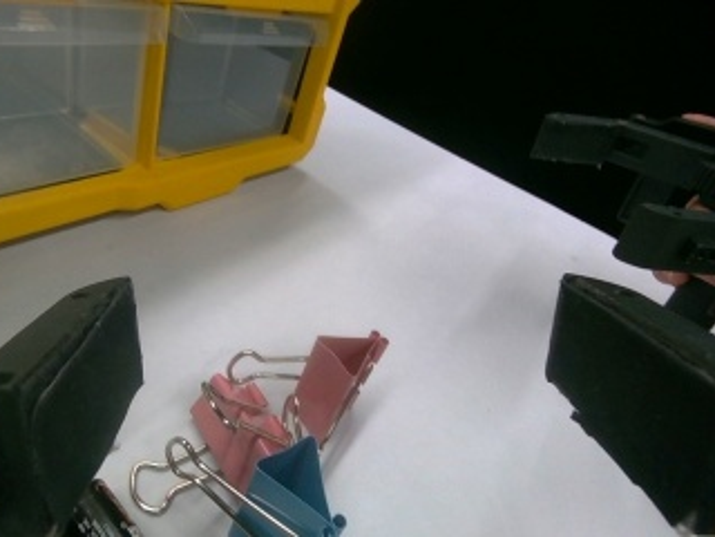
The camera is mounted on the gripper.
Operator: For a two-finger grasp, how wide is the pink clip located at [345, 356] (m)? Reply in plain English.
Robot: Roughly 0.021m.
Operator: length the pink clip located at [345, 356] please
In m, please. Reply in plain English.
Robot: Maybe 0.039m.
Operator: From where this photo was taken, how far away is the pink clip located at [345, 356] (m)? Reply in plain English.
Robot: 0.176m or so.
